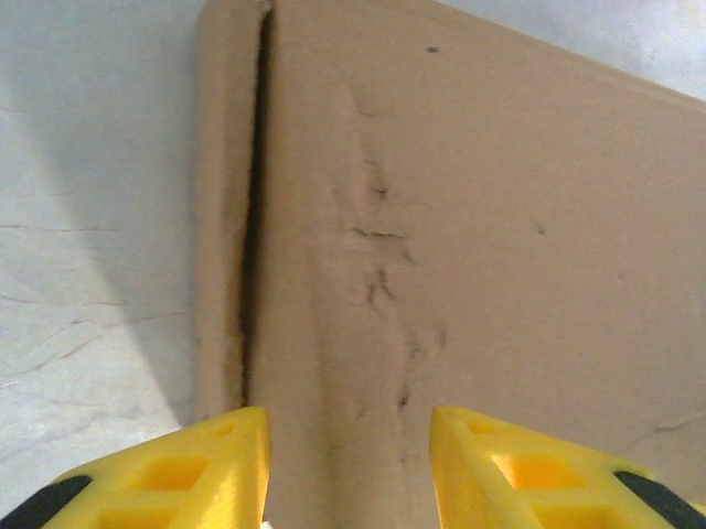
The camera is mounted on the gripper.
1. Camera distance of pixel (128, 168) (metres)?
~0.145 metres.
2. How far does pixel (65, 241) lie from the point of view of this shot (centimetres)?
~14.0 centimetres.
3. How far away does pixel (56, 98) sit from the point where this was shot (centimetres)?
~13.1 centimetres.
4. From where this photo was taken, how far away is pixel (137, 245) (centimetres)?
~15.1 centimetres.
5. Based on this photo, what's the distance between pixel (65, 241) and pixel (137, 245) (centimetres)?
~2.1 centimetres.
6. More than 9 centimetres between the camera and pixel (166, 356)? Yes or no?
Yes.
